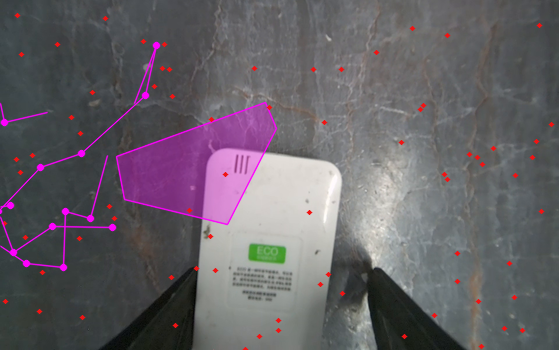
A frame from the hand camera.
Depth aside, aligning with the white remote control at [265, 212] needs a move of 6 millimetres left and 37 millimetres up.
